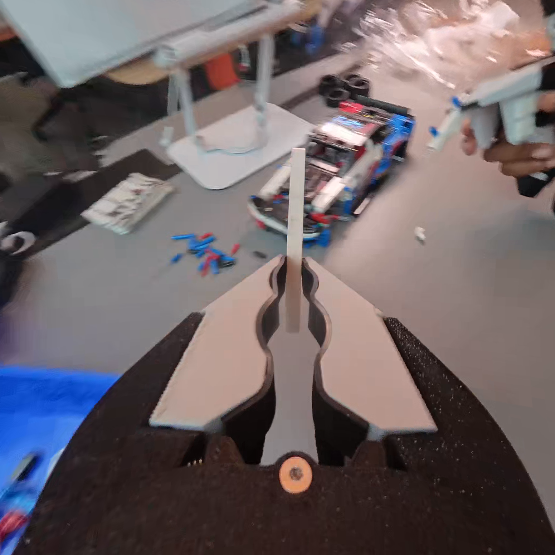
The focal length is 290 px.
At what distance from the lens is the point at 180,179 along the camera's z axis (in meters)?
0.475

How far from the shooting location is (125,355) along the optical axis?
310 mm

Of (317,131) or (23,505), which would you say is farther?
(317,131)

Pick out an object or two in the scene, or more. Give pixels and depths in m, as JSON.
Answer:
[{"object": "long white beam", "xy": [295, 205], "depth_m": 0.155}, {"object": "booklet", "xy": [130, 202], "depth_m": 0.439}, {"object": "toy brick race car", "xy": [338, 172], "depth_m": 0.362}, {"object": "small white pin", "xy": [419, 233], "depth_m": 0.346}]

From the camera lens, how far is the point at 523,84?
23.6 centimetres

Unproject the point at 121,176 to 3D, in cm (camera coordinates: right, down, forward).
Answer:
(-25.3, -16.4, 49.8)

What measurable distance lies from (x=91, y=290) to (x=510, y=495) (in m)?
0.416

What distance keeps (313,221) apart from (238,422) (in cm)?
29.0

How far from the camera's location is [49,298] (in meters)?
0.367

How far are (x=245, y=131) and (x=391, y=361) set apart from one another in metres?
0.521

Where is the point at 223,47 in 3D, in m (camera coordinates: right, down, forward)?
(-0.063, -0.275, 0.363)

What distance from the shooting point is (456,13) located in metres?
0.578

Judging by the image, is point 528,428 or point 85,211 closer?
point 528,428

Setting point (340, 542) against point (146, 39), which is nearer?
point (340, 542)

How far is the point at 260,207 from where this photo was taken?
1.197 feet

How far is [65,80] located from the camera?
0.999 feet

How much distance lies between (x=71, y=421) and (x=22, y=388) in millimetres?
78

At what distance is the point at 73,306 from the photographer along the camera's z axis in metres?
0.355
